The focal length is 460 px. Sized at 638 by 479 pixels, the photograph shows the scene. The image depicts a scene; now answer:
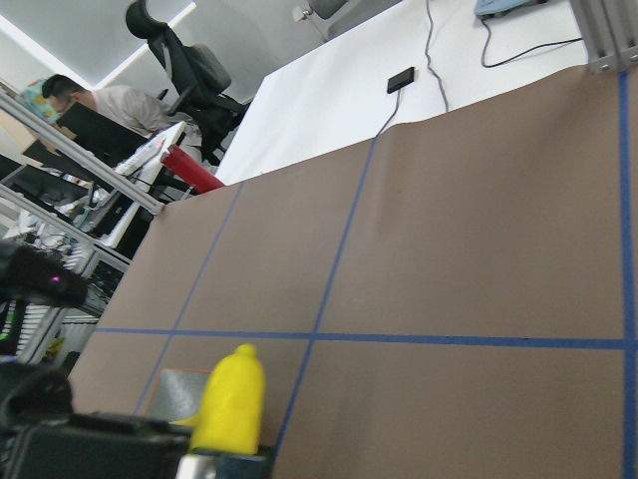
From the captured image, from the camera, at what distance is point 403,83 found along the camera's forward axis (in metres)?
1.167

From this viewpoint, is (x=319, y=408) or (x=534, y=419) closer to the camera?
(x=534, y=419)

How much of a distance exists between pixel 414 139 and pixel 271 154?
29.43 inches

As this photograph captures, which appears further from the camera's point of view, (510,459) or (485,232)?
(485,232)

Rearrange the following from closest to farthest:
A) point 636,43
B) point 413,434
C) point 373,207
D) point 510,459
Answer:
point 510,459
point 413,434
point 636,43
point 373,207

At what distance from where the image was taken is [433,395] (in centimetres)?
53.4

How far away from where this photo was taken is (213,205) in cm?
130.1

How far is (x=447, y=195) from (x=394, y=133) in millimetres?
234

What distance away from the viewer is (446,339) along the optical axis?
0.563 metres

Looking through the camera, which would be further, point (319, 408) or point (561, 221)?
point (319, 408)

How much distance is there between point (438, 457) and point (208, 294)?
2.195 feet

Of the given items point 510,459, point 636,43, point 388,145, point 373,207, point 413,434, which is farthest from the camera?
point 388,145

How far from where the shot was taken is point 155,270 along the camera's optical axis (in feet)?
4.366

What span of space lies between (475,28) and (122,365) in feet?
3.887

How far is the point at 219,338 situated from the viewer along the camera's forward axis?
2.975 feet

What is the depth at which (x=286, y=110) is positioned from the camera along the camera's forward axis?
1.622 meters

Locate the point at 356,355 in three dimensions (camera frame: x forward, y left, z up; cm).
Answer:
(64.6, -5.2, -16.5)

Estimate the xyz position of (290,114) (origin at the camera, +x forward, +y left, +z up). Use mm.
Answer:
(1583, 99, 425)

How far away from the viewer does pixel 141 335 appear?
1158 mm

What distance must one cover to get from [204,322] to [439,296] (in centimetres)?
55.8

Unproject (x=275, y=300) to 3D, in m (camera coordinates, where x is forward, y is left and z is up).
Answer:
(0.849, 0.081, -0.116)

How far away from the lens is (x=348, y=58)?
1514mm

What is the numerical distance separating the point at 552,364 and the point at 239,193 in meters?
0.916
